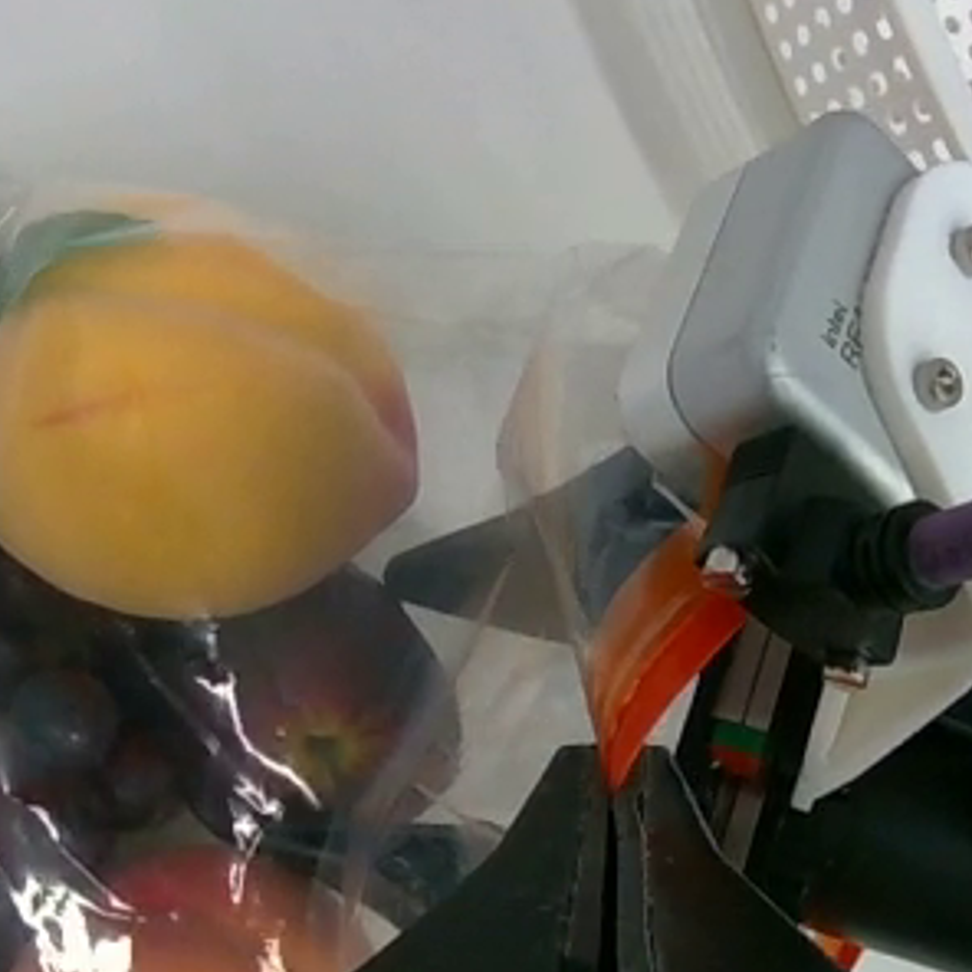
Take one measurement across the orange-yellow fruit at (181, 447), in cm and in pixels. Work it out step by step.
Actual span ≈ 7.0 cm
Opposite edges: (86, 600), (290, 274)
Span in the image = √((290 - 86)² + (600 - 274)²) = 385 px
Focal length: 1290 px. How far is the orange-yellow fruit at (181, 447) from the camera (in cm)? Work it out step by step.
Distance from the camera = focal length · actual span / span in the image = 1290 · 7.0 / 385 = 23.5 cm
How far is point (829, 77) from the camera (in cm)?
35.7
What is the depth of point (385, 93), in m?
0.34
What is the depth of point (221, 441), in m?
0.23
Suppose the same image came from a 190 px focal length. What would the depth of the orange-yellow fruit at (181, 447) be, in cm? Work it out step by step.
Distance from the camera = focal length · actual span / span in the image = 190 · 7.0 / 385 = 3.5 cm
